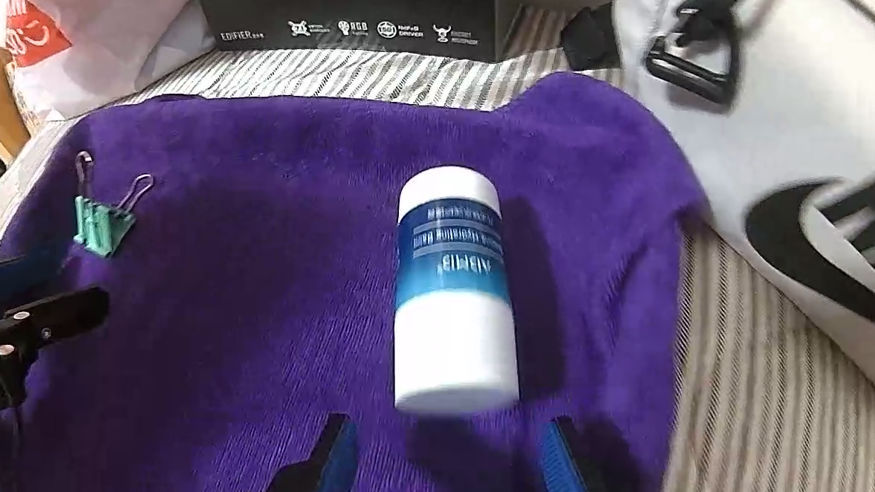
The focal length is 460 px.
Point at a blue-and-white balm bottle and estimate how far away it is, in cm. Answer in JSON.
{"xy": [455, 325], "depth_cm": 12.3}
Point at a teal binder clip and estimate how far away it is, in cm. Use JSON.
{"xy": [105, 225], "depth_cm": 18.2}
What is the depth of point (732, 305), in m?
0.163
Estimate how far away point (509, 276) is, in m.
0.165
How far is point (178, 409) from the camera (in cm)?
15.3
